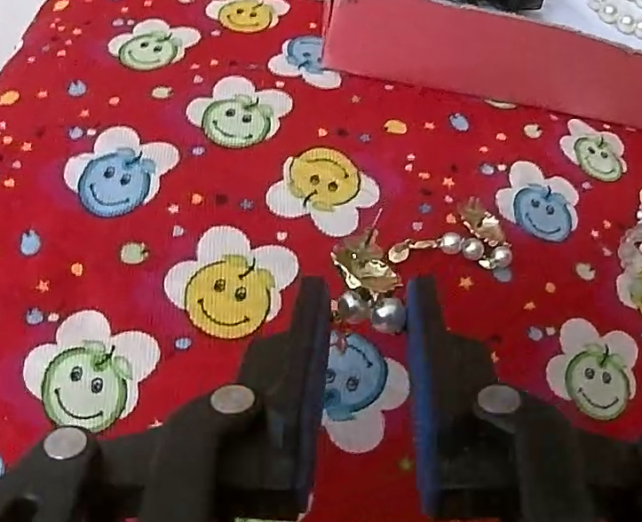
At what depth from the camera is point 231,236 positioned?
17.8cm

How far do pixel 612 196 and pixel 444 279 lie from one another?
9.6 cm

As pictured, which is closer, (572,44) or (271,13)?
(572,44)

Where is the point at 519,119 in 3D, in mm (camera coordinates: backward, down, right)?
(-229, -63, 90)

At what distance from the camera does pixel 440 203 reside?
0.199 m

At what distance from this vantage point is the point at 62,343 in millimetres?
151

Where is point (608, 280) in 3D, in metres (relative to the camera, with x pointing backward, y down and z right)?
(-0.191, 0.011, 0.111)

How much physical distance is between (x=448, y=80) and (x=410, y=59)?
0.069 ft

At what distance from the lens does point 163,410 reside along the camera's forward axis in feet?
0.481

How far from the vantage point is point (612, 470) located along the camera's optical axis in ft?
0.215

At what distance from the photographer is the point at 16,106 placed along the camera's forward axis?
0.623 feet

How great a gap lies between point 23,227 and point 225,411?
12.8 cm

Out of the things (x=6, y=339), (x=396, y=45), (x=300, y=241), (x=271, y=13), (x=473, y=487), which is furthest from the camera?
(x=271, y=13)

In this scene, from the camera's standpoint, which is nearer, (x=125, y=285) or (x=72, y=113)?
(x=125, y=285)

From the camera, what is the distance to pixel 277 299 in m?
0.170

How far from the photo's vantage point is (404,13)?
0.645ft

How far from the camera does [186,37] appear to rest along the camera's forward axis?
0.742ft

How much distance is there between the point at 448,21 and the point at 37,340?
189 millimetres

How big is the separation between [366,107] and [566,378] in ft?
0.436

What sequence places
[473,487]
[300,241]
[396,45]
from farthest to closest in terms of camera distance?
[396,45], [300,241], [473,487]

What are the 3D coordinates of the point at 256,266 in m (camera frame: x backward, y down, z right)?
(-0.175, 0.002, -0.021)

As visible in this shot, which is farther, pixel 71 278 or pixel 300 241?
pixel 300 241

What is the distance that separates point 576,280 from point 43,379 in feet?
0.604
